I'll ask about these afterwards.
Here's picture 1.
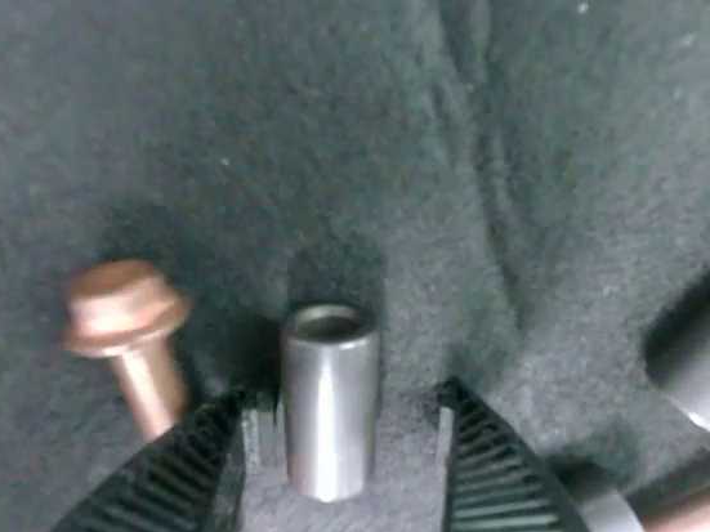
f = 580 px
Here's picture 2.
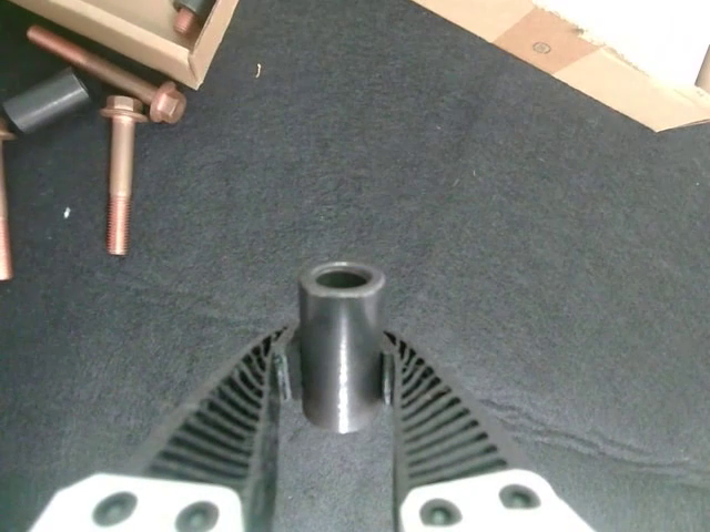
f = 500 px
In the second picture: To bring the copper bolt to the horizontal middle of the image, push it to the right.
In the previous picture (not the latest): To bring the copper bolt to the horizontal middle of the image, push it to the right.
